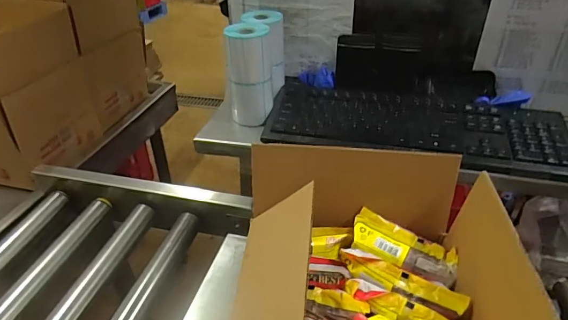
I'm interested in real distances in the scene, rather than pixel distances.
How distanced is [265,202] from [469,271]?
0.967ft

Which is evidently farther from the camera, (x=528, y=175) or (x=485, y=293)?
(x=528, y=175)

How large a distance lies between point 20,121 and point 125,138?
340 millimetres

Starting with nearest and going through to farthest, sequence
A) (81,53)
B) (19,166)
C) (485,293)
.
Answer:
(485,293) → (19,166) → (81,53)

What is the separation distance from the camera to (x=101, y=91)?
1.094 metres

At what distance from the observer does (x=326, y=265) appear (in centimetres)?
55.4

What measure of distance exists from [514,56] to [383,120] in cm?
24.4

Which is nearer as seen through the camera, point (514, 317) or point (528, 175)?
point (514, 317)

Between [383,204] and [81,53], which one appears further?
[81,53]

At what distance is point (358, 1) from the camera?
1340 millimetres

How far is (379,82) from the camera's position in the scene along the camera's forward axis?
0.688 metres

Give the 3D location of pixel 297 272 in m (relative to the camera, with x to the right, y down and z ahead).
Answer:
(0.015, 0.125, 0.445)

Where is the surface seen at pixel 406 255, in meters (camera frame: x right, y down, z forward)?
(0.170, 0.133, 0.552)

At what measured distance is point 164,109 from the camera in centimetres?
135.0

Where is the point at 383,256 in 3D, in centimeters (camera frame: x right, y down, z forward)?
(13.8, 13.3, 55.0)

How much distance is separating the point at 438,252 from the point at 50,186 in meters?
0.831

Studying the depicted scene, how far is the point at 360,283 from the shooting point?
0.511m

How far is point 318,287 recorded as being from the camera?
0.509 metres

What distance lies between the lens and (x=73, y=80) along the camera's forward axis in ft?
3.207

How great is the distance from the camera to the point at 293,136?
61.0cm

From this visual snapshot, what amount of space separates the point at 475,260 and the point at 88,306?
611 millimetres

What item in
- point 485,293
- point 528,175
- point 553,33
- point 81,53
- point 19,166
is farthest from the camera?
point 81,53

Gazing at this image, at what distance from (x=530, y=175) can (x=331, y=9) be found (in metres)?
0.395
